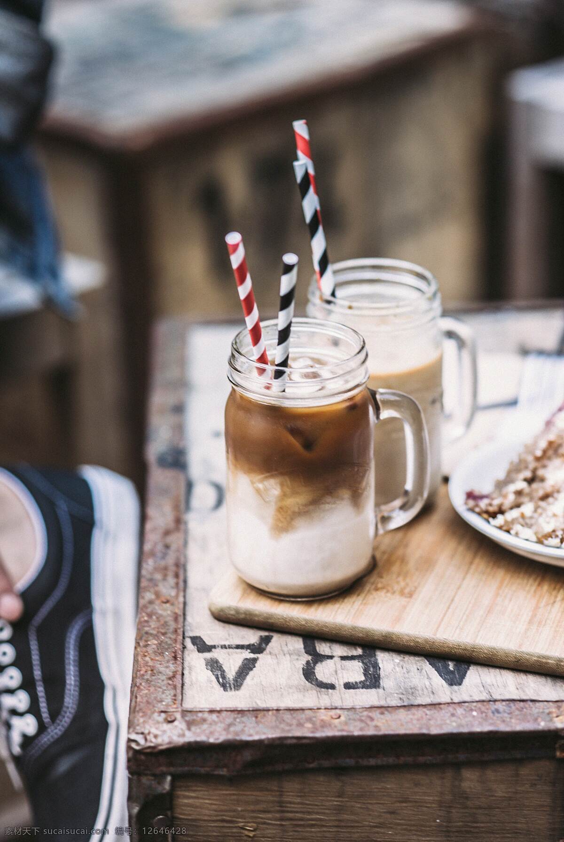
- What's the actual width across the mason jar handle at pixel (412,453)? Measure in centimeters. Format: JSON
- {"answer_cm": 2.9}
- Would you mind estimating how wide the paper straw at pixel (247,298) is? Measure in centimeters. Format: JSON
- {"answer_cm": 0.6}
- Okay, and how long is the second glass jar with coffee at pixel (402,354)? Measure in centimeters. Format: JSON
- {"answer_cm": 13.6}
- what length is the mason jar handle at pixel (412,453)
Measure in centimeters. Format: JSON
- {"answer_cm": 7.0}
- Can you tell how far the paper straw at pixel (247,298) is from the camera? Measure in centimeters. Format: JSON
- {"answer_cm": 66.2}
